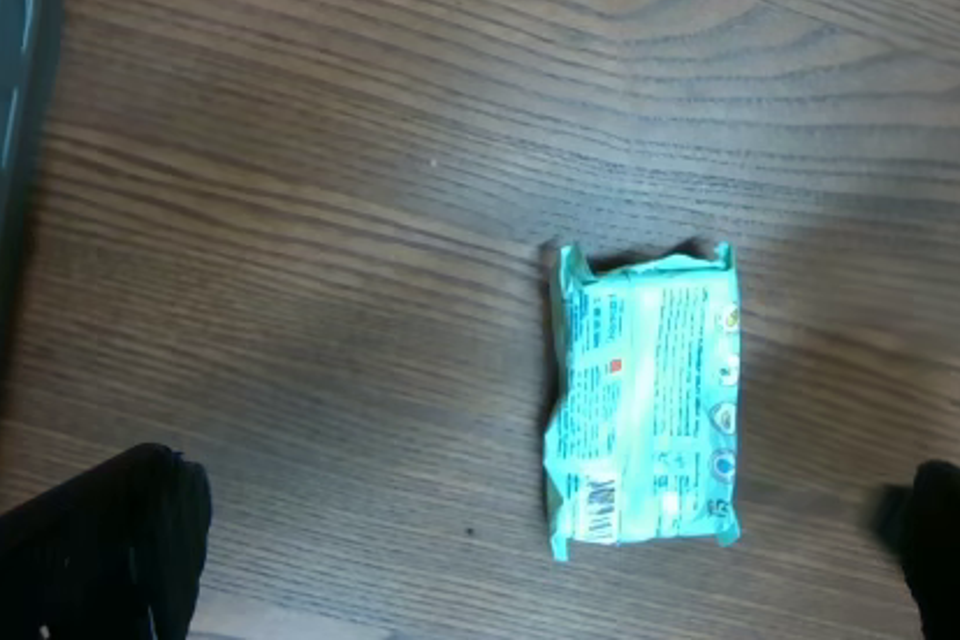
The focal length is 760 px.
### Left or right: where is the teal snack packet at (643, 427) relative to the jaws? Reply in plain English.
Right!

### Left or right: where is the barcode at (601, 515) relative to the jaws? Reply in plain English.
Right!

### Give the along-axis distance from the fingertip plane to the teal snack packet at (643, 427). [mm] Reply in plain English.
152 millimetres from the fingertips.

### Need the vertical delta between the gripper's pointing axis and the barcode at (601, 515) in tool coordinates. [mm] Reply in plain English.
Move 156 millimetres down.

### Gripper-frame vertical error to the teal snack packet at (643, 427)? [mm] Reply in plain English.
Shift 122 millimetres down.

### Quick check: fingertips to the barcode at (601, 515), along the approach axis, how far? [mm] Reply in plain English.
Close to 141 millimetres.

